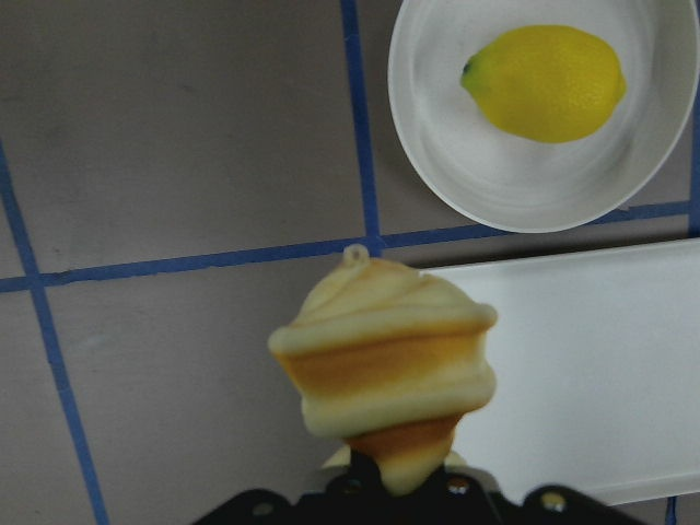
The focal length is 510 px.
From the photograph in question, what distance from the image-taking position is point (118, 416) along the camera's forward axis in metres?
0.384

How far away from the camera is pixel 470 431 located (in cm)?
40.5

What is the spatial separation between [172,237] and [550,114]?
0.257m

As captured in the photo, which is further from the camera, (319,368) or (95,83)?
(95,83)

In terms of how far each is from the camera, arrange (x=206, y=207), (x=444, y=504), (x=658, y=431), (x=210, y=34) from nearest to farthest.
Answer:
(x=444, y=504), (x=210, y=34), (x=206, y=207), (x=658, y=431)

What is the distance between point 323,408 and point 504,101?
23.4 centimetres

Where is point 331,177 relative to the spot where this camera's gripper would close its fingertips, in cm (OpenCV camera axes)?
(-2.8, -11.6, 19.0)

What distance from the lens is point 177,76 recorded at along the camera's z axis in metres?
0.325

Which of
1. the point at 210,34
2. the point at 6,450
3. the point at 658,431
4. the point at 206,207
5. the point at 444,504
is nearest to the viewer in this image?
the point at 444,504

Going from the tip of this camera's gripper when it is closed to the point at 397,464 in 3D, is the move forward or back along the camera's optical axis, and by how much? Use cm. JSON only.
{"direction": "back", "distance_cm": 3.6}

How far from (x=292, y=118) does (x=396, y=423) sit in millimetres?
258

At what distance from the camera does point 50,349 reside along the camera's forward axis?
0.366 m

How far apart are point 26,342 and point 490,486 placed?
0.366m

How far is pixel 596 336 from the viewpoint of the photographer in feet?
1.288

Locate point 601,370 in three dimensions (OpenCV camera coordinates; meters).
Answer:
(0.194, 0.088, 0.401)

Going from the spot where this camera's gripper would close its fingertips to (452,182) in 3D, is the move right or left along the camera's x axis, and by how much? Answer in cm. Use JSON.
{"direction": "right", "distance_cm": 5.4}

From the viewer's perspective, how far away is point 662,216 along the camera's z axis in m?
0.374

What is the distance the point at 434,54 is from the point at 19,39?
26.2 centimetres

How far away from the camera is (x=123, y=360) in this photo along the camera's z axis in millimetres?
373

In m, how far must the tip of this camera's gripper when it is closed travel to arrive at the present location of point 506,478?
0.310

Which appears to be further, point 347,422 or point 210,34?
point 210,34

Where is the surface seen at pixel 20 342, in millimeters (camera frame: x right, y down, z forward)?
(-243, 61, 363)

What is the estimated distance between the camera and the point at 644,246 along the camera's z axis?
0.365m

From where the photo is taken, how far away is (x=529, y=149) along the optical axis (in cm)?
35.0

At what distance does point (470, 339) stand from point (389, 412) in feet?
0.087

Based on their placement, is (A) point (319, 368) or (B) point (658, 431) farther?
(B) point (658, 431)

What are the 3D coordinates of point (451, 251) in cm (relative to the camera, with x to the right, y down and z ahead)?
(6.9, -0.6, 36.9)
